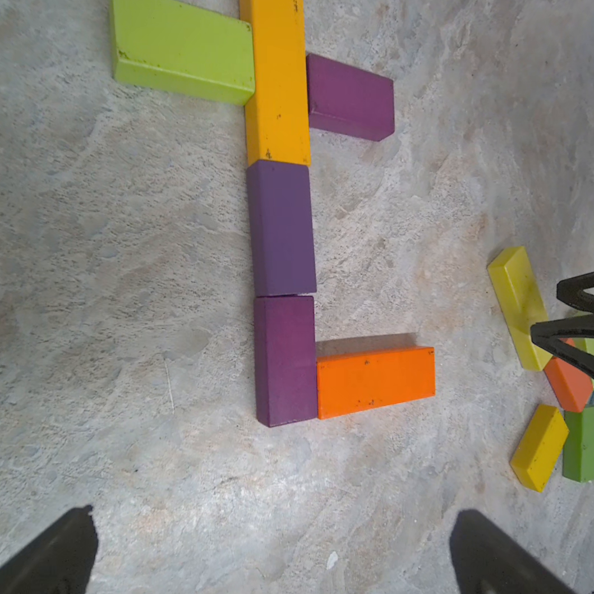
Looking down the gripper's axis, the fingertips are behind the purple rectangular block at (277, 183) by 12.3 centimeters.
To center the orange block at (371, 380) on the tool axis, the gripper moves 5.2 centimeters to the right and 3.8 centimeters down.
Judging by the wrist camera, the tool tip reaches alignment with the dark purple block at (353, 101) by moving up.
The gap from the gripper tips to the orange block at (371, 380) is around 12.3 centimeters.
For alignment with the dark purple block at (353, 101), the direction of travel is right.
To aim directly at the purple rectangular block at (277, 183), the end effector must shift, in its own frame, up.
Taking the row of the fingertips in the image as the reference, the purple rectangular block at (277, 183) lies above it.
